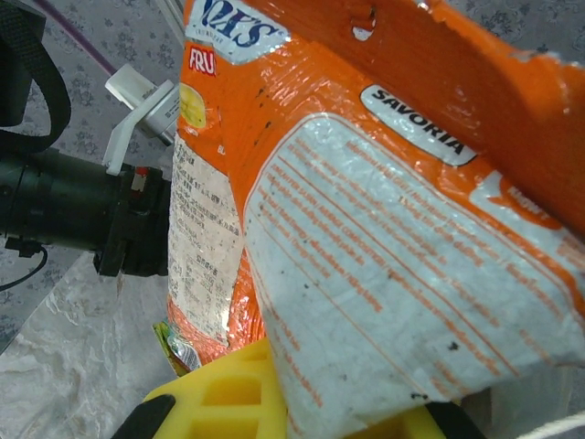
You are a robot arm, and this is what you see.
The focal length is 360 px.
i need the depth for point (24, 73)
Around 17.4 cm.
For this image, determine the depth of point (112, 335).
It's roughly 54.1 cm from the lens.
What's nearer the camera in this picture, point (167, 195) or point (309, 185)?
Point (309, 185) is closer to the camera.
How far away from the viewer does point (148, 102) sit?
Roughly 22.3 cm from the viewpoint.
How far is point (309, 185) to point (148, 102)?
Around 19.7 cm, point to point.
what is distance of point (83, 370) to the camera
Estimated at 52.5 cm.
Compute the depth of point (54, 387) in camera coordinates.
It's roughly 52.5 cm from the lens.
